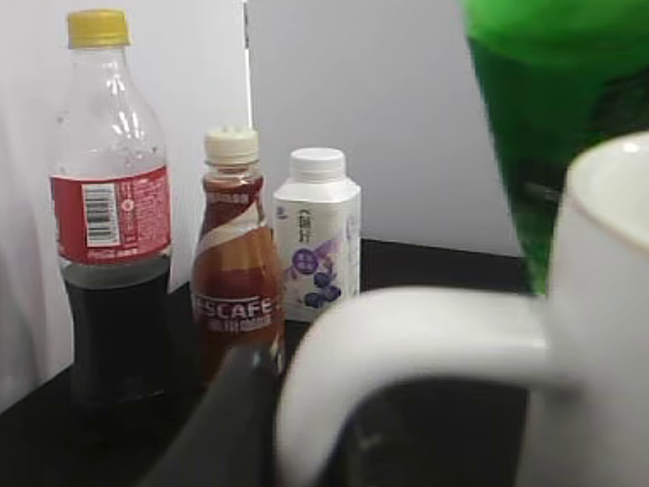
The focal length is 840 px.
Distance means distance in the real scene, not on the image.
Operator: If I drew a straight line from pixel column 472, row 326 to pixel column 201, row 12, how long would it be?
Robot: roughly 62.5 cm
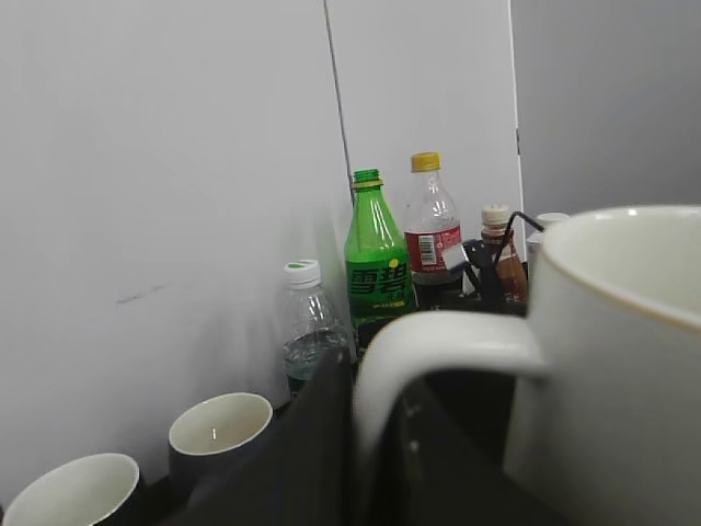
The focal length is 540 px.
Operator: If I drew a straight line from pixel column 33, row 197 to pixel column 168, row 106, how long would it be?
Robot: roughly 13.0 cm
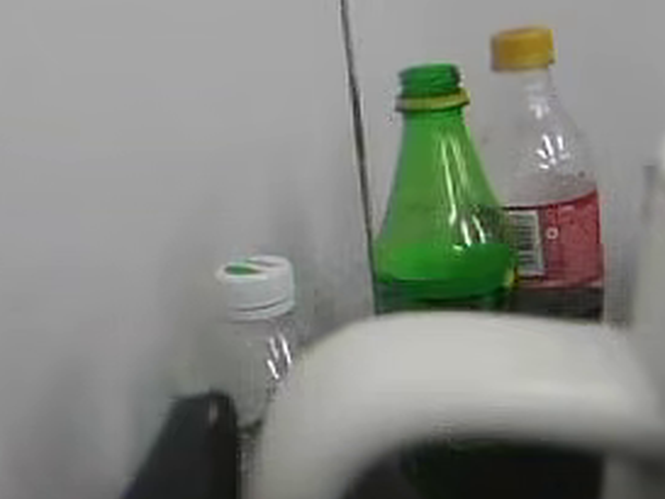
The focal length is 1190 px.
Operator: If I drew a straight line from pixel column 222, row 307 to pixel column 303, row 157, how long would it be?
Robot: roughly 14.9 cm
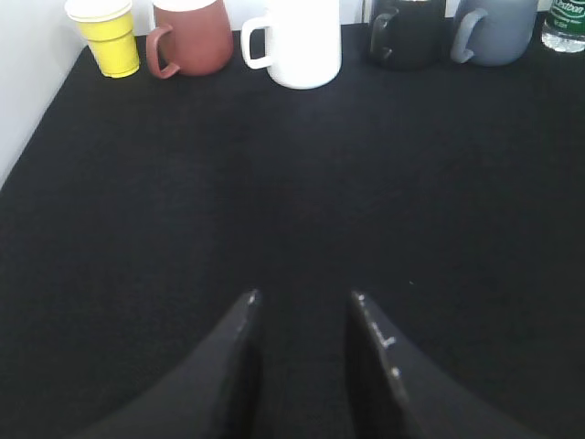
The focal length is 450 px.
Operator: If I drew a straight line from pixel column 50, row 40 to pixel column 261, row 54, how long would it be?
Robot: roughly 26.7 cm
